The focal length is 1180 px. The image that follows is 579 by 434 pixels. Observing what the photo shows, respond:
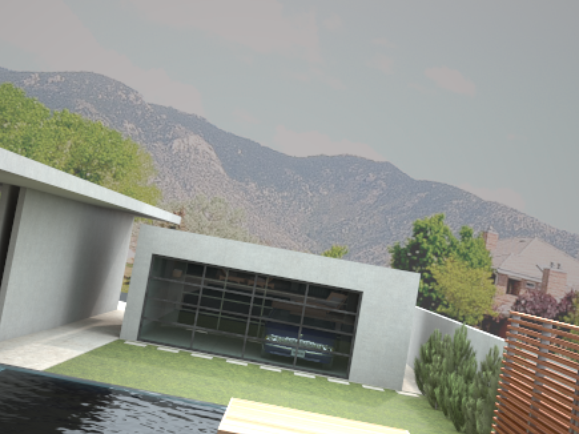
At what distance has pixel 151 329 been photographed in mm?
28381

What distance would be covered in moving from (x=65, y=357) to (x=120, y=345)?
4.70 m

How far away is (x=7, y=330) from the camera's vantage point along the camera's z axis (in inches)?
904

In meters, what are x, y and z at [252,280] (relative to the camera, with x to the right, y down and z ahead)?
(-0.91, 1.51, 28.43)

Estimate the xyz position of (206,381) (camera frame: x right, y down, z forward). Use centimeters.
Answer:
(-157, 309, 2247)

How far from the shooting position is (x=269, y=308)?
93.2ft

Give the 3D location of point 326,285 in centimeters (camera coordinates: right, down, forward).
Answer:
(88, 162, 2839)

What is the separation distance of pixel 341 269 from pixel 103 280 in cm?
866

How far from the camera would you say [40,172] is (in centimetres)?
1660

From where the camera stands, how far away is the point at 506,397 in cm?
1440

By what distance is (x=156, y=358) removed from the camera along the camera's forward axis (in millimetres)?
25040

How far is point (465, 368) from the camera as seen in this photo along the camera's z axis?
21.9 m

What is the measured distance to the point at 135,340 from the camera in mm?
28233

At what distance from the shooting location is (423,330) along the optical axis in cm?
3438

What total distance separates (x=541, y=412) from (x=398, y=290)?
622 inches

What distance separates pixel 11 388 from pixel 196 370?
11.4 m
